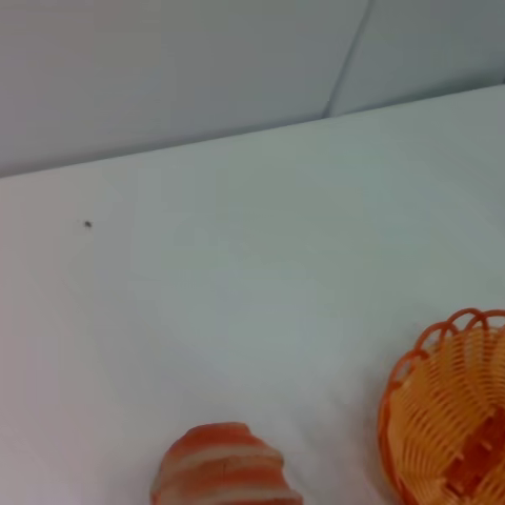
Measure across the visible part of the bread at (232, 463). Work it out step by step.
Actual span ≈ 5.3 cm
Edge pixels: (161, 463), (282, 463)
Span in pixels = 282 - 161 = 121 px
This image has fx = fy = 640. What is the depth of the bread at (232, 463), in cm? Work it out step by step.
Distance from the camera = focal length × actual span / span in pixels = 640 × 5.3 / 121 = 28.0 cm
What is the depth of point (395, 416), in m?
0.361
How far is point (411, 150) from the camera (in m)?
0.613
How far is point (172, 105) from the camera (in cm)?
47.0
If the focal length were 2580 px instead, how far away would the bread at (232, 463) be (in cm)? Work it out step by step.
Distance from the camera = focal length × actual span / span in pixels = 2580 × 5.3 / 121 = 113.0 cm
